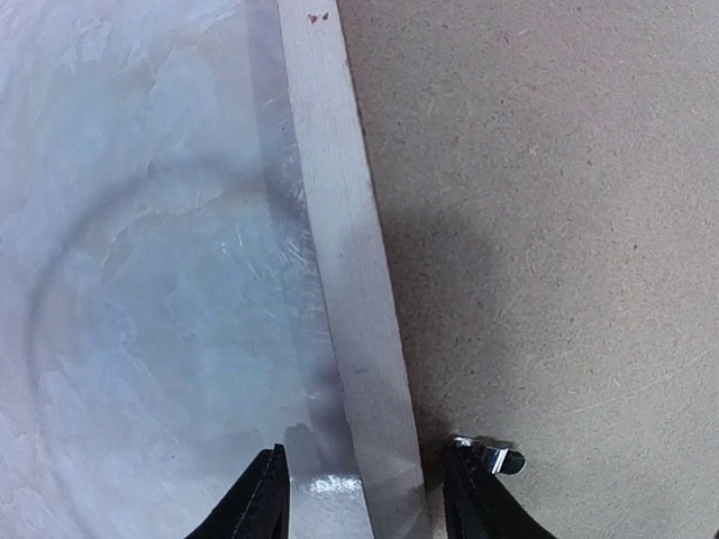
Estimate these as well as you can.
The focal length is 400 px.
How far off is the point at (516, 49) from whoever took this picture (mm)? 95 mm
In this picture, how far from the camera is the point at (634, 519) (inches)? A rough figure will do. 4 in
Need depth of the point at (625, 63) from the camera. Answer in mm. 92 mm
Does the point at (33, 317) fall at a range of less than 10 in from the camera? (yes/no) yes
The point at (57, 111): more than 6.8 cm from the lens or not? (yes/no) yes
